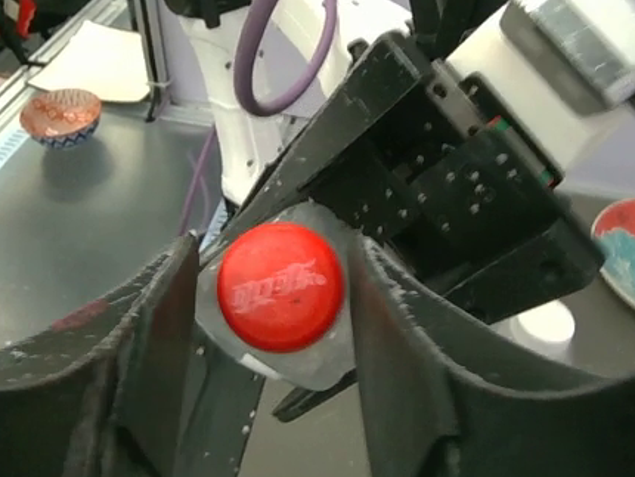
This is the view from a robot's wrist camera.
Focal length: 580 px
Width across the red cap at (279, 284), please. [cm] 2.8 centimeters
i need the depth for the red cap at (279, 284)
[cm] 12.7 centimeters
